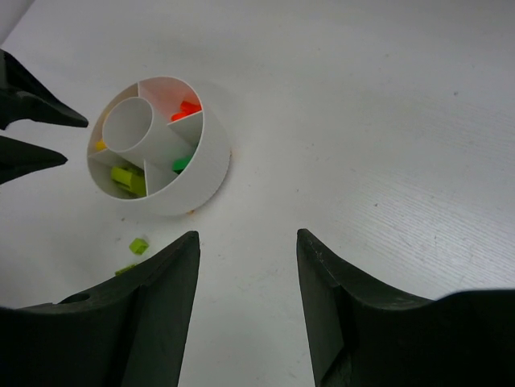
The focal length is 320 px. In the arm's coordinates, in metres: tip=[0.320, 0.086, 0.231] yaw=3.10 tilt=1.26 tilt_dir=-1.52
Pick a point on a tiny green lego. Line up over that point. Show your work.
Tiny green lego: at (138, 246)
Spot straight below the gripper: (310, 282)
Offset right in the image ≈ -0.208 m
Offset up in the image ≈ 0.050 m
Image right, in the arm's axes = (cos(yaw), sin(yaw)) = (cos(3.10), sin(3.10)) = (-0.999, 0.042)
Image up, in the arm's axes = (-sin(yaw), cos(yaw)) = (-0.042, -0.999)
Move = offset right * image right + offset up * image up = -0.208 * (-0.999, 0.042) + 0.050 * (-0.042, -0.999) = (0.206, -0.059) m
Target = tip + move = (0.320, 0.086) + (0.206, -0.059) = (0.526, 0.027) m
Length of the move = sqrt(0.206^2 + (-0.059)^2) = 0.214 m
Lined up before the move (within 0.02 m)? 0.214 >= 0.02, so no
